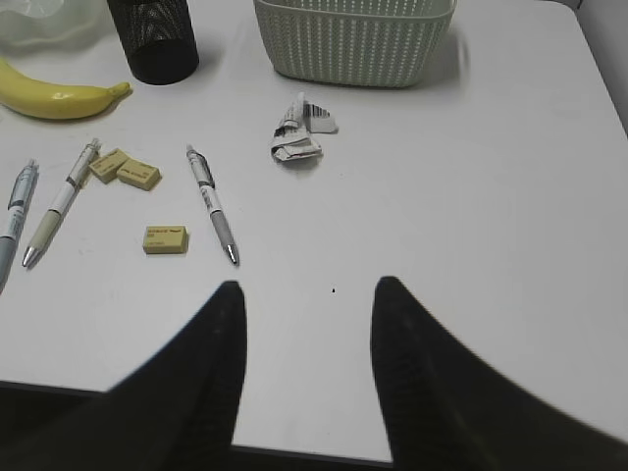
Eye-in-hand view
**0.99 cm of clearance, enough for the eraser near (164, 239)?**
no

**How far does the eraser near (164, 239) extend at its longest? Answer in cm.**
3.3

